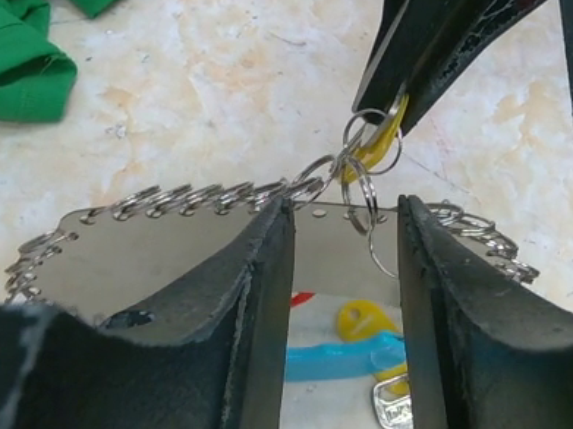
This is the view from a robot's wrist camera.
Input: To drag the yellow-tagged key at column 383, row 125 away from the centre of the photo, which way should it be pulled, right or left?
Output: right
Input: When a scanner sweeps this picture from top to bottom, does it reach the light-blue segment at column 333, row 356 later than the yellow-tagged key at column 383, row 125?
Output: yes
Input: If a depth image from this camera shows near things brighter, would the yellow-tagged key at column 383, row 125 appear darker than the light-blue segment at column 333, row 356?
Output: no
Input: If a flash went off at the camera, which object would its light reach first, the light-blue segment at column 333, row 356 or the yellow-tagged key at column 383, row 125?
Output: the yellow-tagged key
